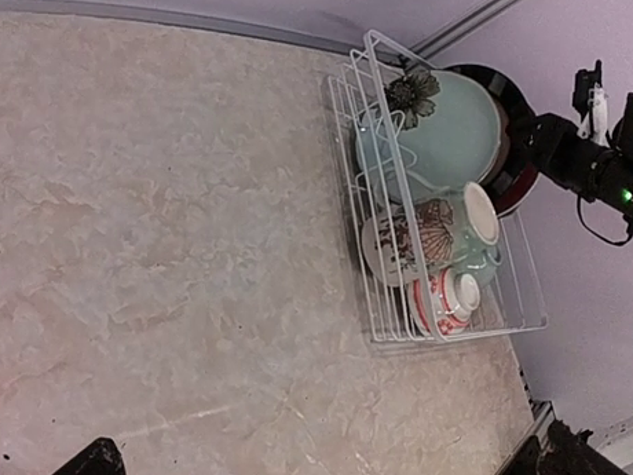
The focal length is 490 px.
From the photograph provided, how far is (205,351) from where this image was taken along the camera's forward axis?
41.8 centimetres

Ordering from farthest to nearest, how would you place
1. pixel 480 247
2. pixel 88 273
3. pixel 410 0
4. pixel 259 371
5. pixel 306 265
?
pixel 410 0 > pixel 306 265 > pixel 480 247 > pixel 259 371 > pixel 88 273

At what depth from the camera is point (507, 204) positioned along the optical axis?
0.616 m

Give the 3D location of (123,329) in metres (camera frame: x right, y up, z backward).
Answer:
(-0.158, -0.076, -0.373)

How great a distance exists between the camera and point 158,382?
379 mm

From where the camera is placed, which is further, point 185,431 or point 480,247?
point 480,247

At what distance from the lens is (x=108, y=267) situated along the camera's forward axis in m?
0.383

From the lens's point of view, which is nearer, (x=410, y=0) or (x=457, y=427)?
(x=457, y=427)

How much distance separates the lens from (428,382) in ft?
2.011

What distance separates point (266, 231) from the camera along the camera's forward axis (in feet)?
1.689

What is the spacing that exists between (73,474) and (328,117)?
2.038 ft

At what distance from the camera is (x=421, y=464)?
21.72 inches

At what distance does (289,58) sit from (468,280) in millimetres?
385

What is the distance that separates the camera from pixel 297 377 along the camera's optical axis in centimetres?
47.6

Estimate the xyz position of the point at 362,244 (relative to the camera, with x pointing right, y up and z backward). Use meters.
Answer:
(0.054, -0.008, -0.568)

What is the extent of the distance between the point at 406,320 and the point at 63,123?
447mm

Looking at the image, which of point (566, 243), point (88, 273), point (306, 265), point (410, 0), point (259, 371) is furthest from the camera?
point (566, 243)

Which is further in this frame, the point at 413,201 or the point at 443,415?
the point at 443,415

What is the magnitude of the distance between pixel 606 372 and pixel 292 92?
717 millimetres

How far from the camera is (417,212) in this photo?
520mm

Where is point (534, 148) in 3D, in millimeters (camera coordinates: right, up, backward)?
(247, 100, -507)

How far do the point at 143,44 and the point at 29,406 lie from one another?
0.381 metres

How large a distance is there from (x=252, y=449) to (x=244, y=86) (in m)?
0.407
